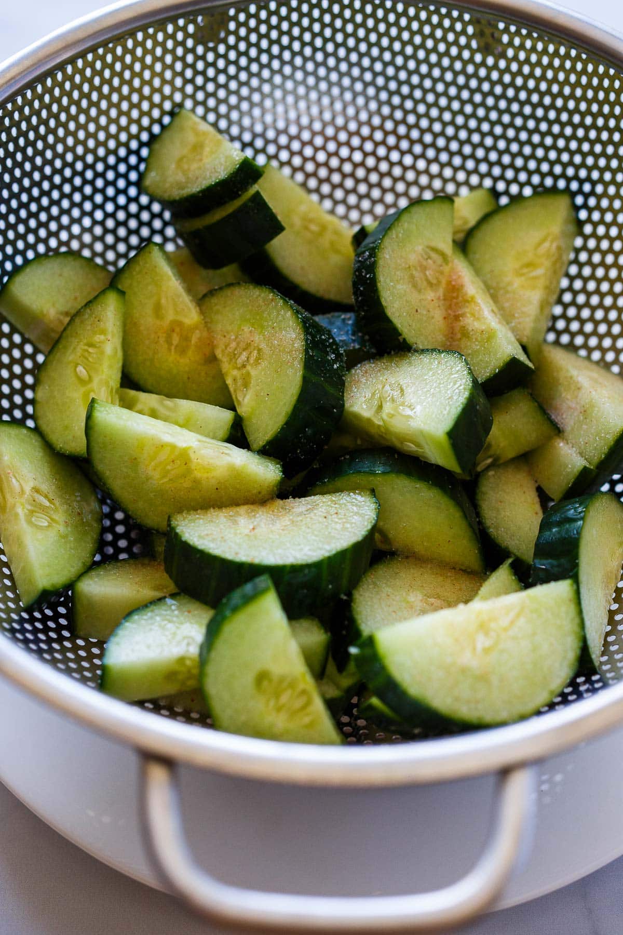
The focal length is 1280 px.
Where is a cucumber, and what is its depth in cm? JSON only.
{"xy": [476, 657], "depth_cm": 25.5}
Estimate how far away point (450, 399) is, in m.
0.30
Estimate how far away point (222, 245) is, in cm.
33.9
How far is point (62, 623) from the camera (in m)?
0.31
